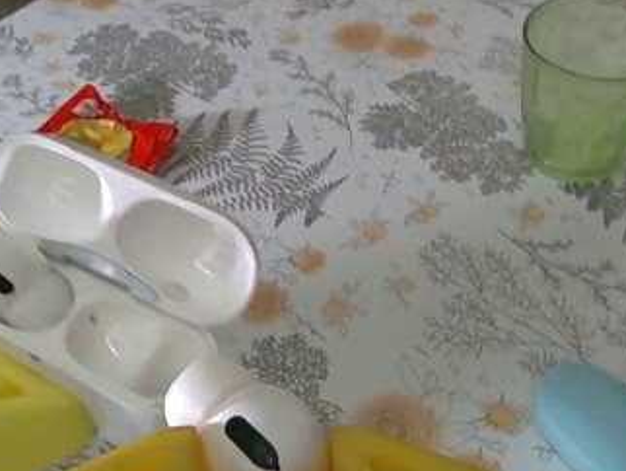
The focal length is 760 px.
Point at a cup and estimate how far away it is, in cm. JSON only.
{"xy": [601, 51], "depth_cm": 44.7}
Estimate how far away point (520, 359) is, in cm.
39.0
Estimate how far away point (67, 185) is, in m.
0.153
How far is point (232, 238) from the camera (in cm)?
14.0
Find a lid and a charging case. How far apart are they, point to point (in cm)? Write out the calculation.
Lid: at (104, 217), depth ≈ 14.9 cm
Charging case: at (152, 265), depth ≈ 14.8 cm
Difference in the image plane ≈ 1.3 cm
Depth difference = 14.9 - 14.8 = 0.1 cm
Straight-line distance = √(difference in the image plane² + depth difference²) = √(1.3² + 0.1²) = 1.3 cm
